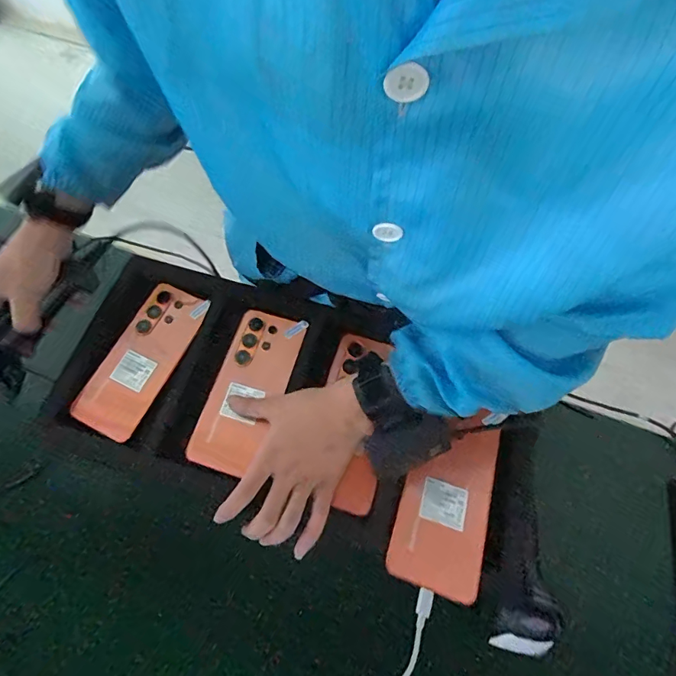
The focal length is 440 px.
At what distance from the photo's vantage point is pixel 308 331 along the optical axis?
0.497 m

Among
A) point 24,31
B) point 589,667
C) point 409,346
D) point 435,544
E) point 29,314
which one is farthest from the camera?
point 24,31

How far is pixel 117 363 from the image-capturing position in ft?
1.608

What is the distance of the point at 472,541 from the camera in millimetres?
409

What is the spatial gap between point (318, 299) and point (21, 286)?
30.0 centimetres

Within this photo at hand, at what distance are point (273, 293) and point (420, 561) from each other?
0.989 feet

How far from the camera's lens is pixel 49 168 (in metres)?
0.401

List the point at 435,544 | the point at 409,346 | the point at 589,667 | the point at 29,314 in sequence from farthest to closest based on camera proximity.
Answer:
the point at 589,667
the point at 29,314
the point at 435,544
the point at 409,346

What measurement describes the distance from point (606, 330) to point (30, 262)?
0.516 metres

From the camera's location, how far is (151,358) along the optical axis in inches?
19.39

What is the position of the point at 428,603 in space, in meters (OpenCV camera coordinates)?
(0.074, 0.216, 0.395)

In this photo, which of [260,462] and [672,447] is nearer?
[260,462]

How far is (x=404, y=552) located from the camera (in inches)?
15.94

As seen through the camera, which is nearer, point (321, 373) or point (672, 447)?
point (321, 373)

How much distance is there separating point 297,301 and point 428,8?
14.60 inches

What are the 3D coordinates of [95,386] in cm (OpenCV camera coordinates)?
(-26.1, 4.9, 48.3)

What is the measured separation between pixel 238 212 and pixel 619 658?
0.603 meters

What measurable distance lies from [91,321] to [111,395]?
9.1 centimetres

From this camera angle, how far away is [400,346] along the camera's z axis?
37.7 centimetres

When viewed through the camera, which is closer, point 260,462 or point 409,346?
point 409,346

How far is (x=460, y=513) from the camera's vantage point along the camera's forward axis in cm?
41.9

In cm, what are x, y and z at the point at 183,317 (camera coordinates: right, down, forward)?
(-17.9, -2.6, 50.8)

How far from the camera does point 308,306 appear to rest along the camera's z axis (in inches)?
19.90
